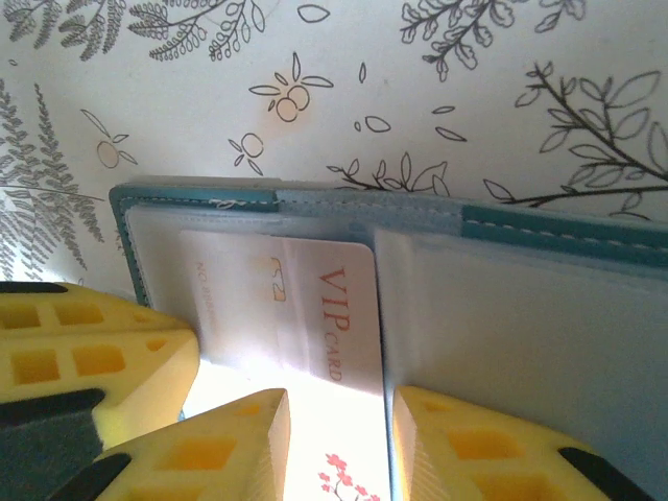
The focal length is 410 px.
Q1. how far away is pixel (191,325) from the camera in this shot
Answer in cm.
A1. 11.7

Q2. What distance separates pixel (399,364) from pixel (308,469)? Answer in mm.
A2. 52

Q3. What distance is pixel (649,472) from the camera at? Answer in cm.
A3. 7.2

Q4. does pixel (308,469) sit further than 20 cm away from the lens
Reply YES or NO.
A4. NO

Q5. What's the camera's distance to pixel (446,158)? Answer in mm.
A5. 75

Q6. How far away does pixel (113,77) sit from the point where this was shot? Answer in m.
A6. 0.104

